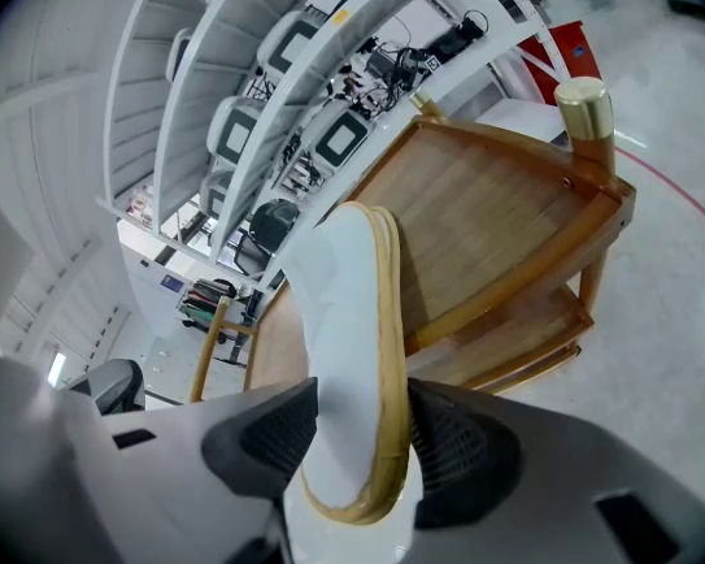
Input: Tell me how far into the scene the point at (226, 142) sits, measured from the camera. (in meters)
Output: 0.697 m
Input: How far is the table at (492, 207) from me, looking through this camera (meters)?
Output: 0.104 m
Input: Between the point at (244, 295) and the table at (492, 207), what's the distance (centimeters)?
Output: 502.5 cm
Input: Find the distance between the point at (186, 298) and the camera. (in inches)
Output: 127.1 in
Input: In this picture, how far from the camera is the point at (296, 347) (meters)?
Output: 0.288 m
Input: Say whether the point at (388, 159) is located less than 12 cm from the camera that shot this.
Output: no
